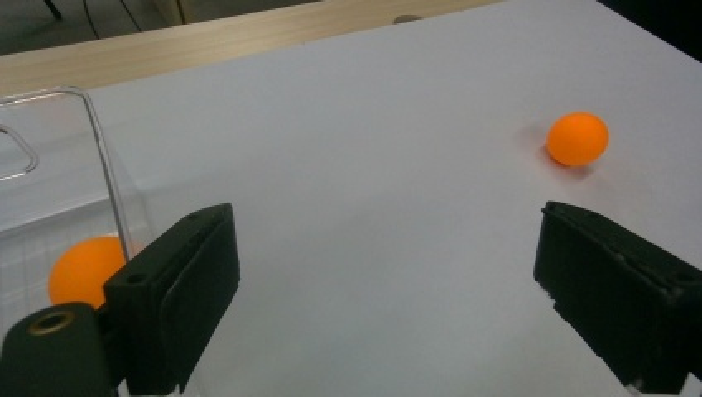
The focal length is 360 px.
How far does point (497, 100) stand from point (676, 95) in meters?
0.198

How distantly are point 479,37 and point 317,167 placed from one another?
0.253 m

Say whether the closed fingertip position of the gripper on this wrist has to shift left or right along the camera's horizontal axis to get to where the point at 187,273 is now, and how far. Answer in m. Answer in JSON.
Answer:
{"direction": "left", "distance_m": 0.042}

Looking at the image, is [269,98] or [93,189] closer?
[93,189]

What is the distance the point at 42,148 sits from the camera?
23.4 centimetres

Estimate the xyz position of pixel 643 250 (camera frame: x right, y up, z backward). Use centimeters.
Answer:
(5.7, -1.0, -7.0)

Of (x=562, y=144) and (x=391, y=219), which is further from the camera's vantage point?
(x=562, y=144)

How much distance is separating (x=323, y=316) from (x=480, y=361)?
86mm

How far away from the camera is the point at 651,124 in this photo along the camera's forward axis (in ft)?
1.067

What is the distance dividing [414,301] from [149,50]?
13.01 inches

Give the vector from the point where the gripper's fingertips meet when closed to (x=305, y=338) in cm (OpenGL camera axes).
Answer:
(-3.3, -6.5, -7.2)

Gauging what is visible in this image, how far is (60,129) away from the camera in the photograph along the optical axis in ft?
0.803

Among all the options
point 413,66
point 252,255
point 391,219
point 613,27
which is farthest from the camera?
point 613,27

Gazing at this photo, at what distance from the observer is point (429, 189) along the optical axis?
25.3 cm

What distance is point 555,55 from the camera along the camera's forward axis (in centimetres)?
37.5

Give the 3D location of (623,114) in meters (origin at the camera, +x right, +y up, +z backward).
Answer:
(0.251, 0.078, -0.329)

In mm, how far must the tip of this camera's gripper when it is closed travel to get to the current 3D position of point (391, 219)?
122

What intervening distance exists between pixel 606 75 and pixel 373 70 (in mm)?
246

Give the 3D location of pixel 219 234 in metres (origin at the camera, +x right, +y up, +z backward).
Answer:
(-0.031, -0.008, -0.083)

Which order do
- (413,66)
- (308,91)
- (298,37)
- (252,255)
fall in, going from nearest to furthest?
(252,255) < (308,91) < (413,66) < (298,37)

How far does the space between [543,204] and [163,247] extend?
0.835 ft

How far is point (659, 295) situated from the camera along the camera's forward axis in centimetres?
6.1

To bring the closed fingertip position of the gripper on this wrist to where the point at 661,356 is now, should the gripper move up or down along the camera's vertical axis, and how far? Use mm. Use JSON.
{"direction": "down", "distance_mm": 20}

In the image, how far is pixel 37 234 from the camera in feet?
0.660

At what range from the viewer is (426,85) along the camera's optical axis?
0.320 metres

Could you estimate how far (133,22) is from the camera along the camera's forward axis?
1.242m
